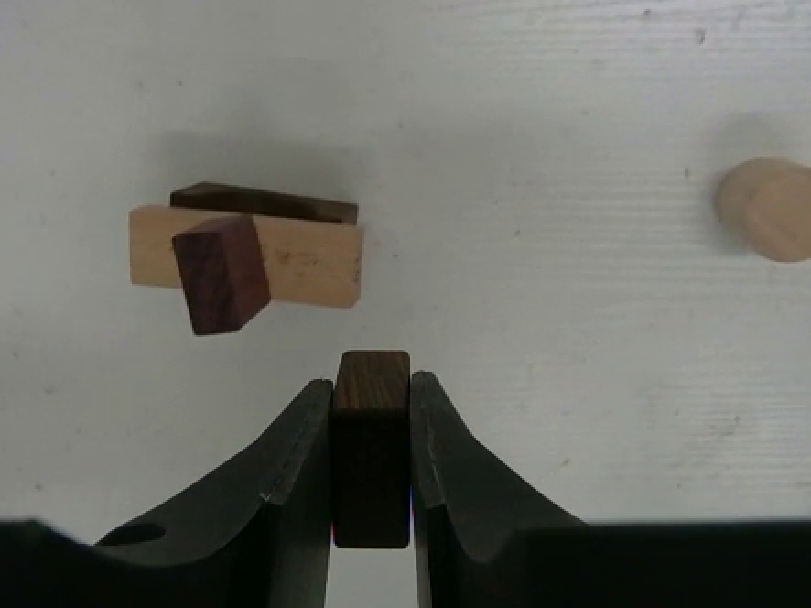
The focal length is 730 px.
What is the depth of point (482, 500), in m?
0.08
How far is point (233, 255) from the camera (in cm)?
20.5
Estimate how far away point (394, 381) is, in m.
0.14
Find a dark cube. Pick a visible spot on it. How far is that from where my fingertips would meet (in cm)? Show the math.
Where the fingertips would meet: pixel (373, 390), depth ≈ 14.9 cm
Dark cube: pixel (370, 447), depth ≈ 13.2 cm
Ahead = object depth - fingertip depth = 13.2 - 14.9 = -1.7 cm
Right of the fingertips ≈ 0.0 cm
Down from the fingertips ≈ 0.8 cm
Total distance = sqrt(ahead^2 + right^2 + down^2) = sqrt((-1.7)^2 + 0.0^2 + 0.8^2) = 1.9 cm
